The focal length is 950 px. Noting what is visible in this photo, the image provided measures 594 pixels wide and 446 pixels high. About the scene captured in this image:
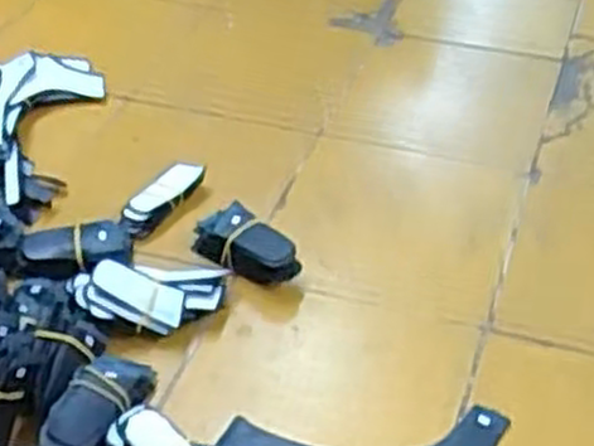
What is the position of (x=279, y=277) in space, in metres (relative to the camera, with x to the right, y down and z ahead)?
(-0.013, 0.042, 0.727)

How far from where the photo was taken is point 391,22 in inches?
40.61

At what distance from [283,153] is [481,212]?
19.3 cm

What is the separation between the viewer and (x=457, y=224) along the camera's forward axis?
0.78m

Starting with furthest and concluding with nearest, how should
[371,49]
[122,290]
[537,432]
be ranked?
[371,49] → [122,290] → [537,432]

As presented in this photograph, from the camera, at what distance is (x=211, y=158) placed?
87.2 centimetres

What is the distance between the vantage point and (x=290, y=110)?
91.9cm

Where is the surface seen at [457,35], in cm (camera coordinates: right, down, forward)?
(17.0, -19.8, 100.2)

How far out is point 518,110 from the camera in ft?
2.92

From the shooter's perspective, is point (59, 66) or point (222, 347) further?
point (59, 66)

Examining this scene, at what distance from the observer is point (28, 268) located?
0.73 m

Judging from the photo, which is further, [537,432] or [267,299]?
[267,299]

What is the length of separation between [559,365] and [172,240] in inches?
12.69

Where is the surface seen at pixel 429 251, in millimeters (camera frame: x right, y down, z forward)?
(107, 23, 761)

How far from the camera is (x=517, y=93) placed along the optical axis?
0.91 meters

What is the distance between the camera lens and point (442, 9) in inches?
41.21

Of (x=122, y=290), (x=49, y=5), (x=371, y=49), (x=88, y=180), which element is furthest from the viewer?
(x=49, y=5)

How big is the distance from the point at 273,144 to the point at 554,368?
13.57 inches

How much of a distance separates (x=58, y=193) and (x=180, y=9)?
328mm

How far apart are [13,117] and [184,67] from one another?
0.19 m

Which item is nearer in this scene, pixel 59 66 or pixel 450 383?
pixel 450 383

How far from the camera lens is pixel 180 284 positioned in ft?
2.35

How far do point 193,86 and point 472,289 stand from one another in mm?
384
